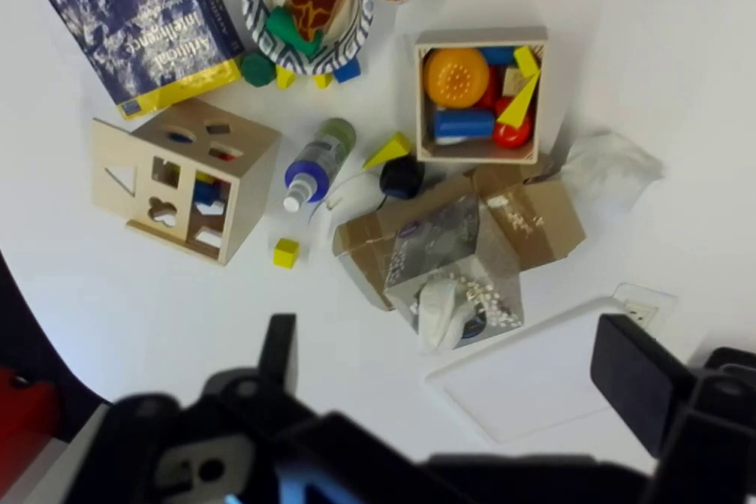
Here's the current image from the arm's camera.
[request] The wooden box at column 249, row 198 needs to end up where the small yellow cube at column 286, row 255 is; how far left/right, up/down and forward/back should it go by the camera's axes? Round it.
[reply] Right by 1 inch, down by 3 inches, forward by 5 inches
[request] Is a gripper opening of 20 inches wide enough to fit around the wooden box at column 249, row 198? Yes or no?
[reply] Yes
